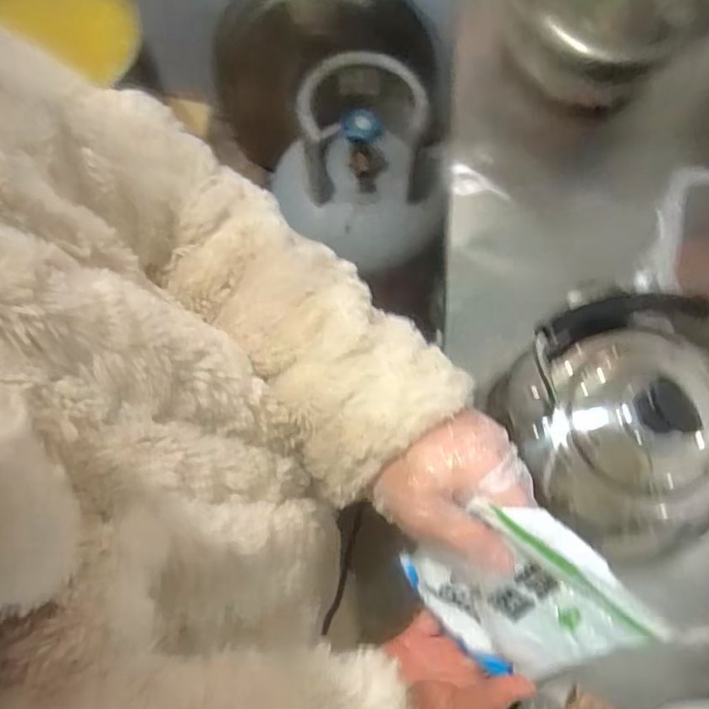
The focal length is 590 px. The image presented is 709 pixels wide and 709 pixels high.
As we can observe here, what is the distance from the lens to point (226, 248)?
1.115ft

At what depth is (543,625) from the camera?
1.065 ft

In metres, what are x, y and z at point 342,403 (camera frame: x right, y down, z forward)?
(-0.006, 0.026, 0.304)

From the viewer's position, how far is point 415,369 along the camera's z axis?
1.041ft

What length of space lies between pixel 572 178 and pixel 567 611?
0.696 m

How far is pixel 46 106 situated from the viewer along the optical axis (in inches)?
9.90

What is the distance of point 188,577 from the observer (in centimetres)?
21.5

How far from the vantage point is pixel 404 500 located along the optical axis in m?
0.304

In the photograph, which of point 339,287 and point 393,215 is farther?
point 393,215

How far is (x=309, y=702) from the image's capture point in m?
0.171

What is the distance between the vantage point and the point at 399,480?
0.999 feet

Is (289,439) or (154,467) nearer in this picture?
(154,467)

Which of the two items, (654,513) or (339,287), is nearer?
(339,287)

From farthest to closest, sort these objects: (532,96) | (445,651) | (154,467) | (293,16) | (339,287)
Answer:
(293,16), (532,96), (445,651), (339,287), (154,467)

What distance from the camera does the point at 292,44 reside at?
1.458 meters

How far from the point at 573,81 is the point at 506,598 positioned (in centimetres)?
63.4

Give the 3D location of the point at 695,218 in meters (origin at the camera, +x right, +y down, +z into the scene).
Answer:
(0.364, -0.143, 0.640)

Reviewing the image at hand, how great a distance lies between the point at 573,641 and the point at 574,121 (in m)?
0.671

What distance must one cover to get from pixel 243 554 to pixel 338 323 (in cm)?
13.6

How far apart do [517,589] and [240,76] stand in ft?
5.011

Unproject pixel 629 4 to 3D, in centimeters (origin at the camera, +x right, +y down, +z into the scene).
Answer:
(26.4, -33.3, 59.2)

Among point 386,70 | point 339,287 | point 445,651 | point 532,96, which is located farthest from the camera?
point 386,70

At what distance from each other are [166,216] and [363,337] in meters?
0.128
